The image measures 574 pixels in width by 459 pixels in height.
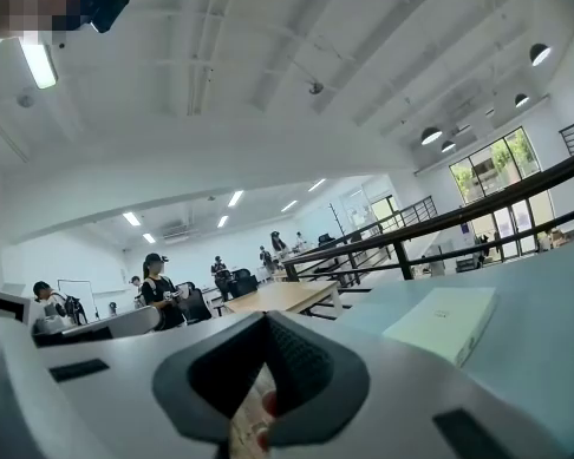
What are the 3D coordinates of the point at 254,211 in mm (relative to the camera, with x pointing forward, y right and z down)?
(5759, -1069, -588)

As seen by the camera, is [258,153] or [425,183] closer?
[258,153]

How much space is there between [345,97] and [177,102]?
3.457m

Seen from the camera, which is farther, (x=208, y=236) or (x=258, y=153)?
(x=208, y=236)

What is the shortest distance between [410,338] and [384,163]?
5.427 m

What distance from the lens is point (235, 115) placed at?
2.535 meters

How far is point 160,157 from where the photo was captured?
177.6cm

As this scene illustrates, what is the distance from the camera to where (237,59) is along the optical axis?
1.744 meters

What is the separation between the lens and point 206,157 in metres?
2.097

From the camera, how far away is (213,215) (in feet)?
18.621

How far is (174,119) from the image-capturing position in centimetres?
196.5

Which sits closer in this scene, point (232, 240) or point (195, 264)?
point (195, 264)

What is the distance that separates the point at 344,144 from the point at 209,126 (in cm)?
306.9

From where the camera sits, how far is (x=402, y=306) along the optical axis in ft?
2.334

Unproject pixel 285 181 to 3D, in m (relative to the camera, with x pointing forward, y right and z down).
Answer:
(2.866, -0.022, -0.800)

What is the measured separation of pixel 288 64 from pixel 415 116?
4.804m

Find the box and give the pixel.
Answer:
[443,322]

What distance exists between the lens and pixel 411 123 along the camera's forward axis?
4.717 meters
